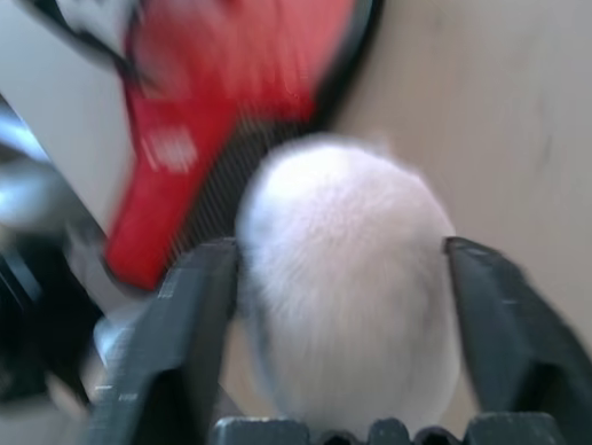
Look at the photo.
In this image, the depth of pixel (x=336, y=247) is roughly 12.8cm.
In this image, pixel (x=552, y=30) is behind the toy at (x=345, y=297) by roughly 12.3cm.
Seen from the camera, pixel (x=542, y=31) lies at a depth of 25.0cm.
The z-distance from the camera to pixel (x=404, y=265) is 13.0cm.
